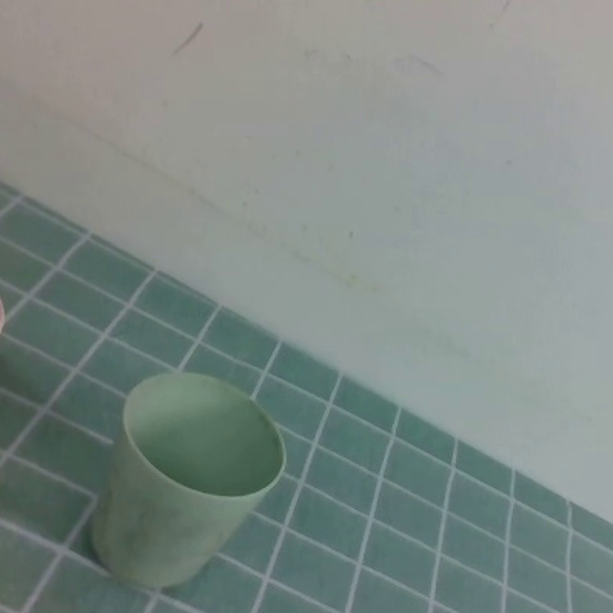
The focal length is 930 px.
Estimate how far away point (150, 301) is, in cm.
63.4
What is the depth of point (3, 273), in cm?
57.8
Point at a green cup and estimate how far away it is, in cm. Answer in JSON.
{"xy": [197, 453], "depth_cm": 48.5}
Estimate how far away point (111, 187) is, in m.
0.64
